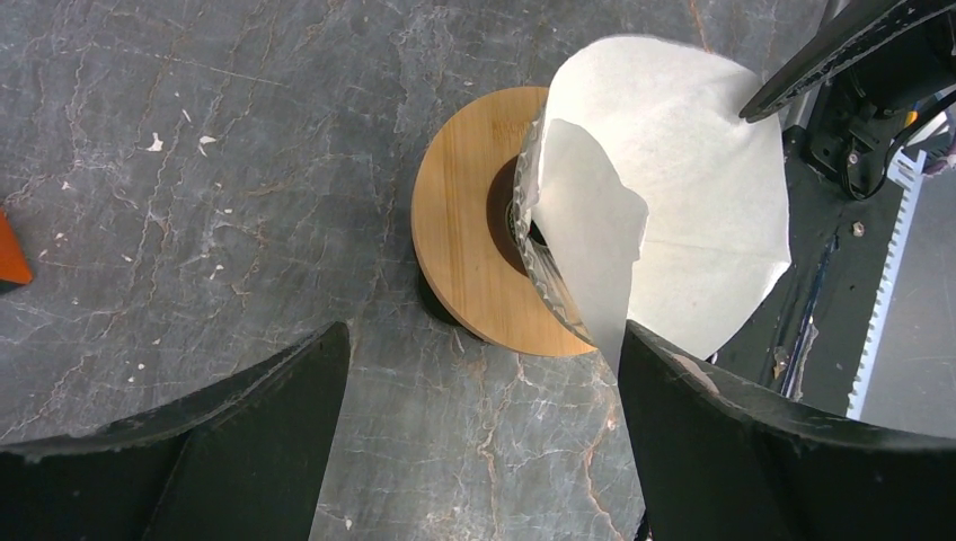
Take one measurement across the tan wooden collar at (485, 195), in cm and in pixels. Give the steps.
True span ≈ 10.5 cm
Opposite edges: (469, 104), (513, 349)
Span in pixels = √((513 − 469)² + (349 − 104)²) = 249 px
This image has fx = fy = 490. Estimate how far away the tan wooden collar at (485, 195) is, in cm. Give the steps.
Depth = focal length × true span / span in pixels = 490 × 10.5 / 249 = 20.7 cm
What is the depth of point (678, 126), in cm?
15.1
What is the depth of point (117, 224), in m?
0.25
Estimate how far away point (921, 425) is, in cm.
36.3
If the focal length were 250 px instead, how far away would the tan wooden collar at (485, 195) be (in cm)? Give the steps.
Depth = focal length × true span / span in pixels = 250 × 10.5 / 249 = 10.5 cm
